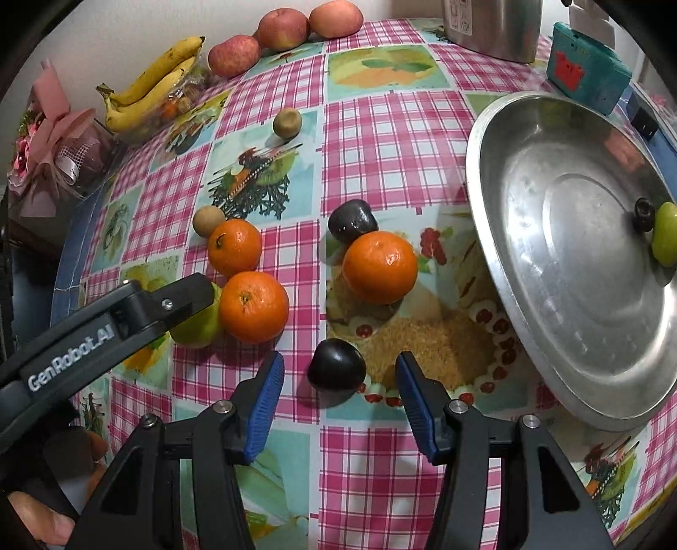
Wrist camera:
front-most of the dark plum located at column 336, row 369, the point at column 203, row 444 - the point at column 203, row 444
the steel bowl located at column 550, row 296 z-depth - 11.1 centimeters
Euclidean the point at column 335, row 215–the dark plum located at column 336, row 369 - 8.0 centimeters
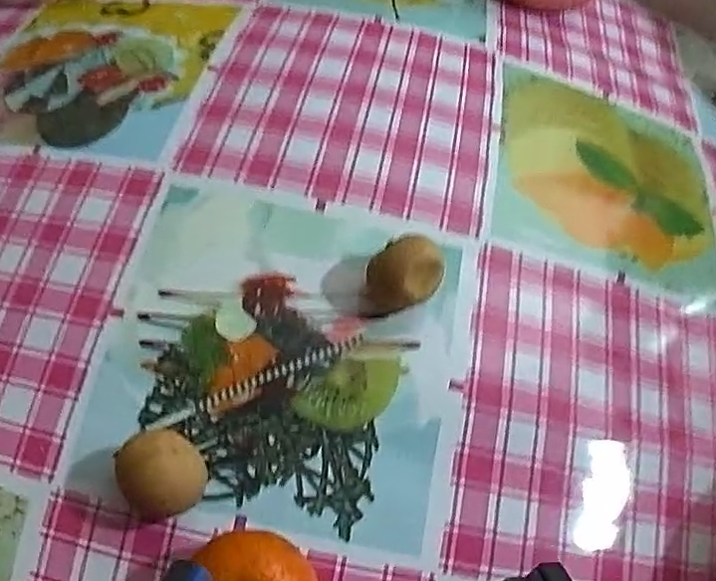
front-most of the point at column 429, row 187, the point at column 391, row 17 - the point at column 429, row 187
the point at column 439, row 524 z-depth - 18.4 centimeters
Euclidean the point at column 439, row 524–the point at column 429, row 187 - 13.5 centimeters
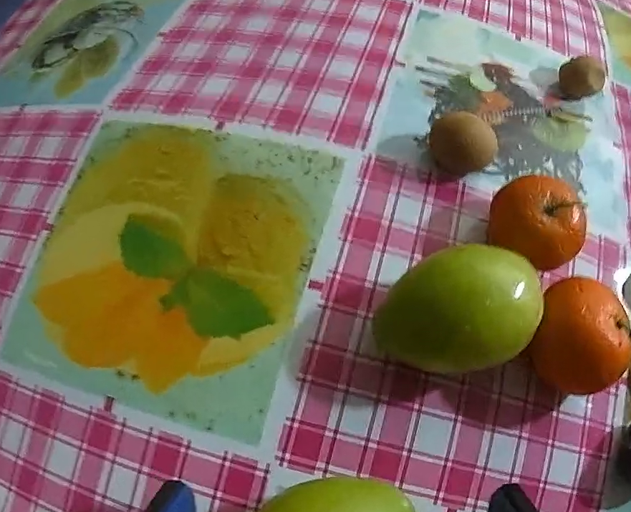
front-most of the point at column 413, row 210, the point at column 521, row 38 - the point at column 413, row 210
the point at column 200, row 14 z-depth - 22.0 centimeters
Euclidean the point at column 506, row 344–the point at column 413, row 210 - 6.7 centimeters
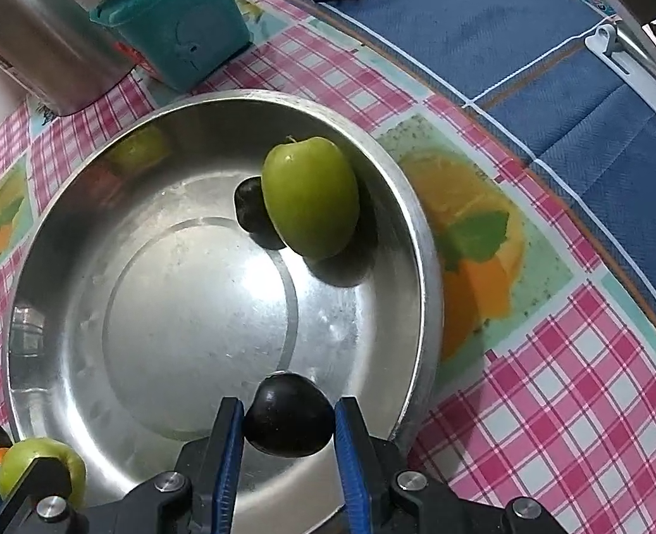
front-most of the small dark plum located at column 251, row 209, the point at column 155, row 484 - the point at column 155, row 484
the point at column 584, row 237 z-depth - 15.5 centimeters
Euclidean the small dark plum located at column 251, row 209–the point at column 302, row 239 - 3.4 centimeters
